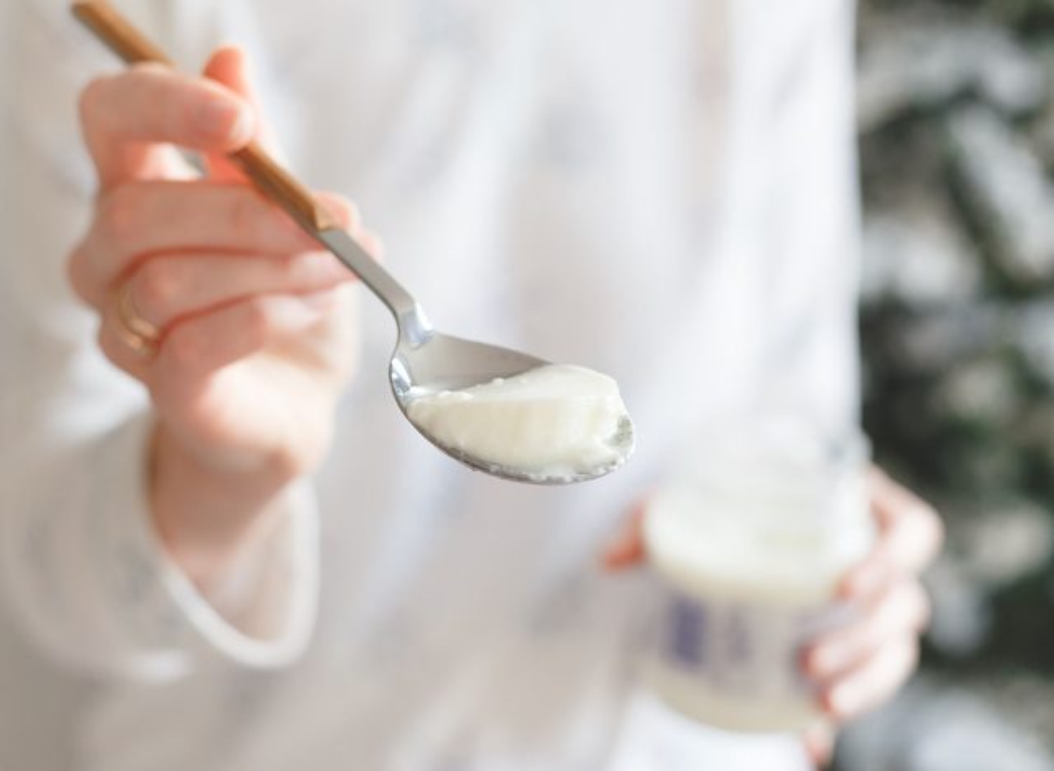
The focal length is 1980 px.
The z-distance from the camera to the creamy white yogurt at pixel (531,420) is 49.1 cm.
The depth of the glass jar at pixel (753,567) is 65.2 cm.
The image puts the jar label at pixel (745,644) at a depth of 64.8 cm.
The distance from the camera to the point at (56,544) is 63.6 cm.
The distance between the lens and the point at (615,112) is 70.5 cm.
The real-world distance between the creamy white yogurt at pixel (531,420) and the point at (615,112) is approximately 24.1 cm.
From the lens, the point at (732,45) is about 70.9 cm away.
